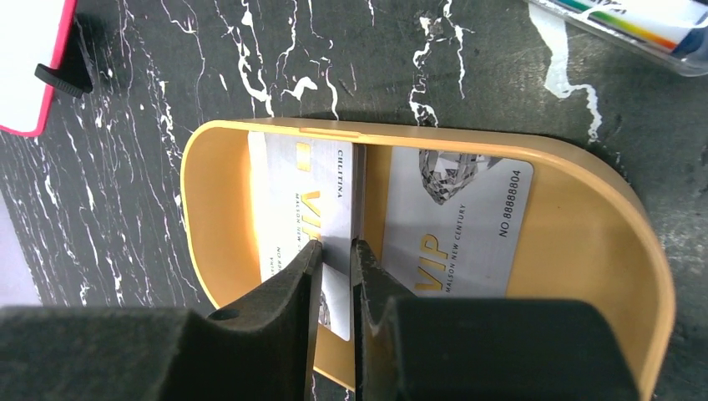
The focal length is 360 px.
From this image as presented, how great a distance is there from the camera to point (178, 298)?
1.022 ft

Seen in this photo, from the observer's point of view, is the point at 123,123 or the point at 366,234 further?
the point at 123,123

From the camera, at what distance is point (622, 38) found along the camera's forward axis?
93 mm

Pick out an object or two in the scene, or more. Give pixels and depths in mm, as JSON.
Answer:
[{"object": "orange oval tray", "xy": [584, 242], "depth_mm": 115}]

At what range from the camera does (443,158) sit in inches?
5.33

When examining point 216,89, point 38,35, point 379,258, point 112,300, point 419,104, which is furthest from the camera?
point 112,300

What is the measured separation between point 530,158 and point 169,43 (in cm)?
23.2

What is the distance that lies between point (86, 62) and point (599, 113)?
368 mm

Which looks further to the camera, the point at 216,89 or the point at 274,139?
the point at 216,89

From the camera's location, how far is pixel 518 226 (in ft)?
0.414

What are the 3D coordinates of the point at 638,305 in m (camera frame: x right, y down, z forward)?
(0.072, 0.026, 0.091)

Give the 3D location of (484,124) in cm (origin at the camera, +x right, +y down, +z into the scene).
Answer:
(4.7, -2.9, 13.1)

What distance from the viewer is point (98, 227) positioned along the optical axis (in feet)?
1.249

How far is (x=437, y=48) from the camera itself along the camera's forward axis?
13.4cm

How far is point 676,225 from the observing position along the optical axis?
107 millimetres

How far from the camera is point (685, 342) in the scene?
11.3cm

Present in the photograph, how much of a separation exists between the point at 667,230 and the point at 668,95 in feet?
0.131

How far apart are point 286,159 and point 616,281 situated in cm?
12.5
